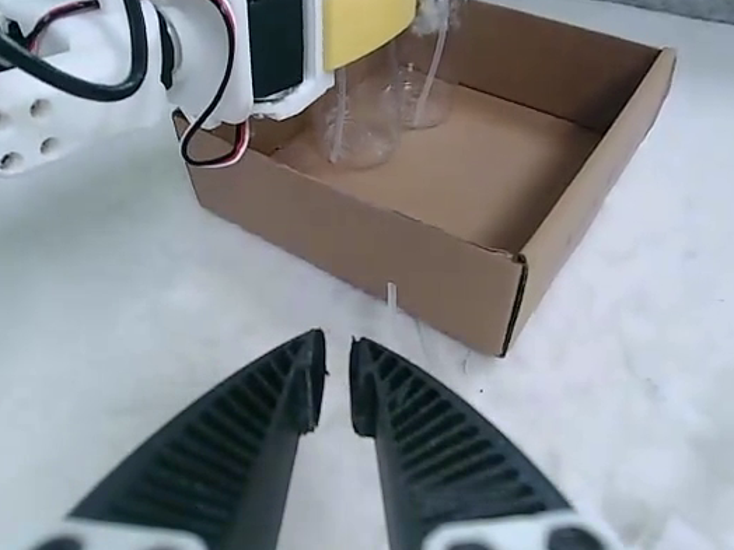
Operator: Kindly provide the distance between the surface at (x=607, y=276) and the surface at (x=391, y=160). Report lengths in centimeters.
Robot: Approx. 12.9 centimeters
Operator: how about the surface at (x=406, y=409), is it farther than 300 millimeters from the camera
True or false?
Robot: False
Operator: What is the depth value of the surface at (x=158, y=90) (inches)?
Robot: Approx. 6.9 inches
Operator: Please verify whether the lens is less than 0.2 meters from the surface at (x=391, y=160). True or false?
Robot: False
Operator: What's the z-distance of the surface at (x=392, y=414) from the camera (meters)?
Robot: Approx. 0.112 meters
